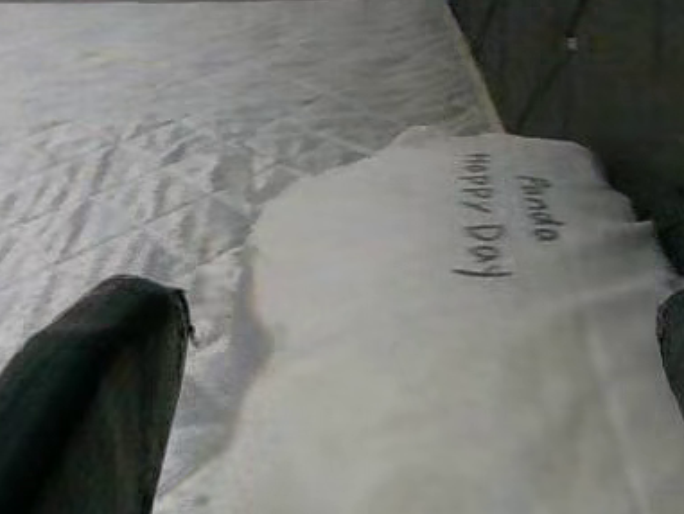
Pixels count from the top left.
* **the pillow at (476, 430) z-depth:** 339 mm.
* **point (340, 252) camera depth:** 491 mm.
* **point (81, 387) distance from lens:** 71 mm.
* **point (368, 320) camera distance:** 419 mm.
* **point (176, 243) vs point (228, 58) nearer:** Point (176, 243).
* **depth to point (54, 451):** 64 mm.
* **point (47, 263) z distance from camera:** 738 mm.
